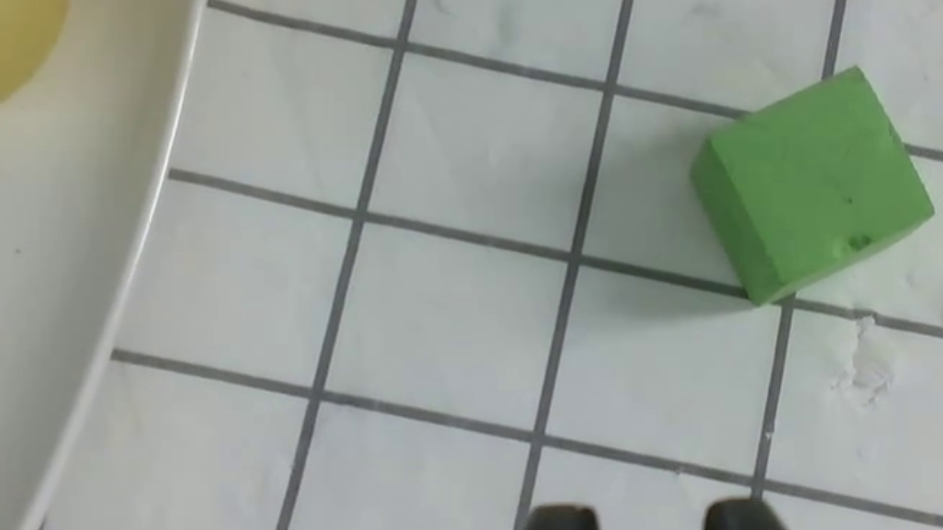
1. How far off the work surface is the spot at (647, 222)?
Its height is 0.0 in.
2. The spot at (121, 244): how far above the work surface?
Its height is 0.6 in.
